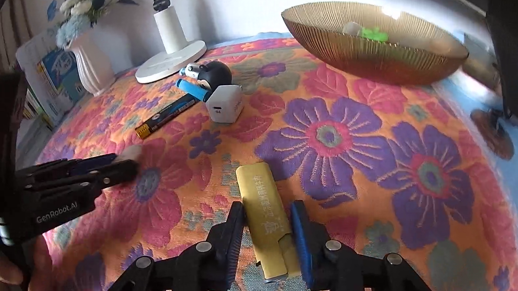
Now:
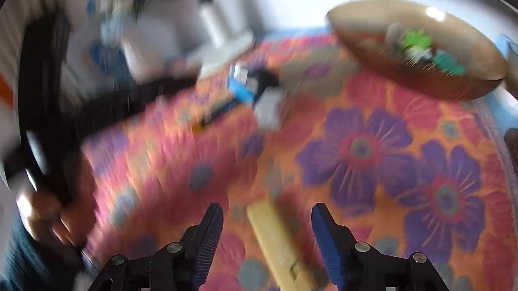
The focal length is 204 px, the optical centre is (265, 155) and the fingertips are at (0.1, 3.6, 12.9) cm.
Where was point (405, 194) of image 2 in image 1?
[386, 175]
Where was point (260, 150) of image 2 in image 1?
[215, 147]
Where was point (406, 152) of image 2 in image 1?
[377, 135]
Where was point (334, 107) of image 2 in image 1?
[293, 100]
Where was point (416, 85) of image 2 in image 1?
[379, 71]
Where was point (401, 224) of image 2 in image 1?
[389, 205]
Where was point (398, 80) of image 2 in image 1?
[359, 69]
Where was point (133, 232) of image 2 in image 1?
[76, 249]
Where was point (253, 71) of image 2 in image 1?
[205, 67]
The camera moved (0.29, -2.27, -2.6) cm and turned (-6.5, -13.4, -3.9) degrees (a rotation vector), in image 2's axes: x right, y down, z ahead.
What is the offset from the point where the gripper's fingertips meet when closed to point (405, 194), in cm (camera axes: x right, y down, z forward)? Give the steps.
Match in image 1: (386, 175)
Lens distortion: too large to triangulate
Depth ≈ 13.0 cm
Right of the camera ≈ 10.9 cm
Down from the camera ≈ 3.1 cm
Offset = (right, down, depth) - fingertips = (10.9, 3.1, 13.0) - (0.1, 3.6, 12.9) = (10.8, -0.5, 0.1) cm
Is that point where the fingertips would close? no
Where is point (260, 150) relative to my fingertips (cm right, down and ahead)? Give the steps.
Match in image 1: (215, 147)
Lens distortion: small
Without the rotation = (215, 147) rotated by (6.5, 13.4, 3.9) degrees = (265, 122)
Disparity in y = 122 - 150 = -28 px
Pixels from centre = 122 - 155 = -33 px
Depth = (focal length * move down - pixels from centre * move ahead) / disparity = (204 * (-2.27) - (-33) * (-2.6)) / (-28) = (-463.08 - 85.8) / (-28) = -548.88 / (-28) = 19.6 cm
Right of the camera = (x - centre x) * depth / focal length = (260 - 265) * 19.6 / 204 = -0.5 cm
Down from the camera = (y - centre y) * depth / focal length = (150 - 155) * 19.6 / 204 = -0.5 cm
Offset = (right, down, depth) - fingertips = (-0.5, -0.5, 19.6) - (0.1, 3.6, 12.9) = (-0.6, -4.1, 6.7) cm
Is that point where the fingertips would close? no
